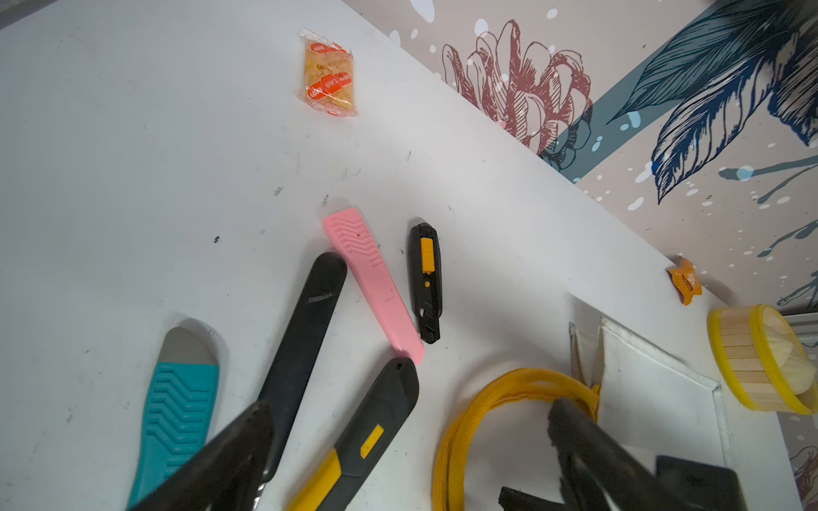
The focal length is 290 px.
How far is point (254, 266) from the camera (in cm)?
22.1
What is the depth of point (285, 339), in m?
0.202
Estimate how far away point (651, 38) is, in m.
0.344
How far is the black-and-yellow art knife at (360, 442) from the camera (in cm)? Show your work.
True size ≈ 3.1 cm
Edge pixels: (344, 431), (381, 456)
Apparent size = √((381 − 344)² + (456 − 431)²) = 45 px
Distance = focal length × true size / apparent size = 290 × 3.1 / 45 = 20.0 cm
